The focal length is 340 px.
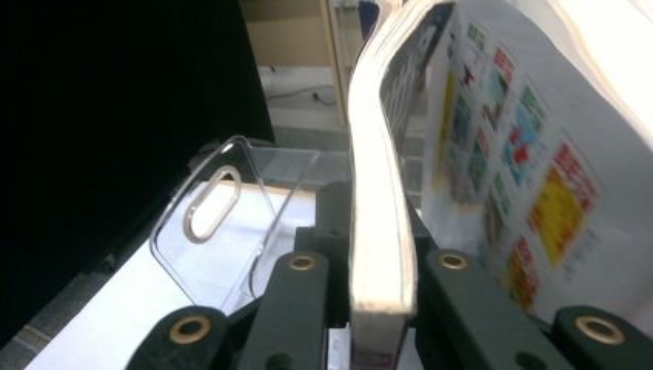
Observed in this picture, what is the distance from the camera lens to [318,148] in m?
1.70

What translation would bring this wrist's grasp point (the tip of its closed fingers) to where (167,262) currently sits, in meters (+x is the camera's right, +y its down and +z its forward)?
(-0.130, 0.052, 0.142)

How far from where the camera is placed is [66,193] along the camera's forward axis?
43.18 inches

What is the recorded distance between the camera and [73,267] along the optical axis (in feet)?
3.83

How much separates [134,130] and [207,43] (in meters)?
0.43

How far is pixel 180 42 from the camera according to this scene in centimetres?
127.4

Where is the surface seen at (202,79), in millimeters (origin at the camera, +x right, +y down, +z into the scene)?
(-506, -435, 1368)

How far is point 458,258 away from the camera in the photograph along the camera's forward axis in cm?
7.2

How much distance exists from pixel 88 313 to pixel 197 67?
3.825ft

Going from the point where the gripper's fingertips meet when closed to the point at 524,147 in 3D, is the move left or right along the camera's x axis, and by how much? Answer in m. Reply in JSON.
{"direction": "right", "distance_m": 0.044}

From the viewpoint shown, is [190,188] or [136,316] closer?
[190,188]

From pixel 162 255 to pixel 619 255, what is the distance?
263 millimetres

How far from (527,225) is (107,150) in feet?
4.57

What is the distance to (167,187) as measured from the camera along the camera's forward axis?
1.48 metres

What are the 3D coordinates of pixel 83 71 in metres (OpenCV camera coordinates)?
(-0.773, -0.364, 1.061)

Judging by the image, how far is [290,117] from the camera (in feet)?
6.51

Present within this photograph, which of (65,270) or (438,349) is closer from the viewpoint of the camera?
(438,349)

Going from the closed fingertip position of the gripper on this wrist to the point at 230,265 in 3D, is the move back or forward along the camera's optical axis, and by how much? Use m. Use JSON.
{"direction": "forward", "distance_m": 0.276}

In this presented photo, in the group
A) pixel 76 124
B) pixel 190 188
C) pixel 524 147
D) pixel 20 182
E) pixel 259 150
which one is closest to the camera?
pixel 524 147

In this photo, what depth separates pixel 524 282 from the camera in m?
0.09

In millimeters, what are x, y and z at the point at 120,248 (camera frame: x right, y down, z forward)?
(-824, 254, 1338)

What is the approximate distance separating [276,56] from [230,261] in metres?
1.50

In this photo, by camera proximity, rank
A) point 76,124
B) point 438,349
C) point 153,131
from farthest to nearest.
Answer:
point 153,131 → point 76,124 → point 438,349

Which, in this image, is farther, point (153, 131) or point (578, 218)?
point (153, 131)

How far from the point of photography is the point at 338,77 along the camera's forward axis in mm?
1645

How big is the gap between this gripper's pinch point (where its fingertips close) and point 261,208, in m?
0.36

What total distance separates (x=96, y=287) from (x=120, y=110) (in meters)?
0.67
